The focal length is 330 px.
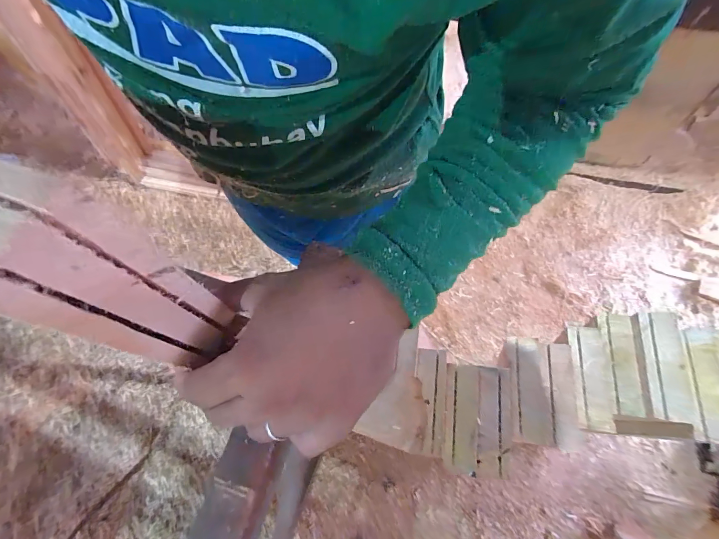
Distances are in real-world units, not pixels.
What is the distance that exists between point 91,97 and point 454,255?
5.032ft

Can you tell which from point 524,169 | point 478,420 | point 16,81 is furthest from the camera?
point 16,81

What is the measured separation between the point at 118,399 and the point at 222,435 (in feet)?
1.23

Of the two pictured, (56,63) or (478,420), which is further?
(56,63)

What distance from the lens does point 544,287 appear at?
1.26 meters

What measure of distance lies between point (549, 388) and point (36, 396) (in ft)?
4.92

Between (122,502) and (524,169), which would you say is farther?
(122,502)

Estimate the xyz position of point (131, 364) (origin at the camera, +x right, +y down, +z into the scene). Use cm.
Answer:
(-78.8, 32.8, 115.0)

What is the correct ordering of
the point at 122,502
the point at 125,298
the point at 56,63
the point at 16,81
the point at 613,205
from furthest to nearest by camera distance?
the point at 16,81 > the point at 613,205 > the point at 56,63 > the point at 122,502 > the point at 125,298

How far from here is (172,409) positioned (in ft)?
3.56

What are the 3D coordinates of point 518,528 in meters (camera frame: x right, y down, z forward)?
(0.479, 0.781, 1.004)

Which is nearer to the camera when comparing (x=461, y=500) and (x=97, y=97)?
(x=461, y=500)

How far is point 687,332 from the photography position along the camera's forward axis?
481 millimetres

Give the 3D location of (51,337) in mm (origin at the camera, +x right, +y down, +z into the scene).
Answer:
(-1118, 247, 1210)

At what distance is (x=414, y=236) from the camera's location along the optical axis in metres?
0.20

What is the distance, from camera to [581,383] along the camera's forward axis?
508 mm

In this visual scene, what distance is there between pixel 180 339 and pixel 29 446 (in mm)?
1310

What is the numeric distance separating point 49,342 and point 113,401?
1.234 ft

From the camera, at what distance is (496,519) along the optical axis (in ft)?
3.29

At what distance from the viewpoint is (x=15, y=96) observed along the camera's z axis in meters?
1.70

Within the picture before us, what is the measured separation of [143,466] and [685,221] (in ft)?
6.67

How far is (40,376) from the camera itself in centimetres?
114.6

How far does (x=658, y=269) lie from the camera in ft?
4.26
